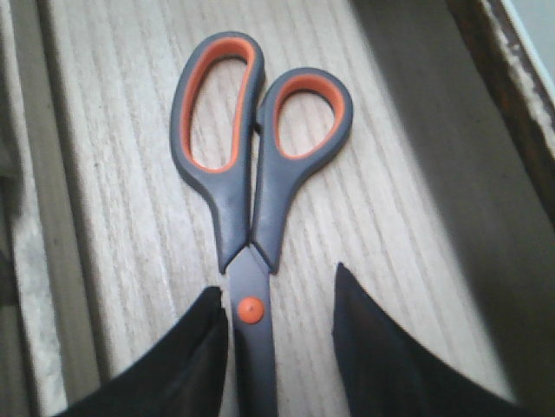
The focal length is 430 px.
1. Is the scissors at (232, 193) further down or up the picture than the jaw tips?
Up.
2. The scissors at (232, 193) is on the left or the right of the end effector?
Left.
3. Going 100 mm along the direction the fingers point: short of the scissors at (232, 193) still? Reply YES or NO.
NO.
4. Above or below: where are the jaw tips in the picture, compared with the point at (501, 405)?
Above.
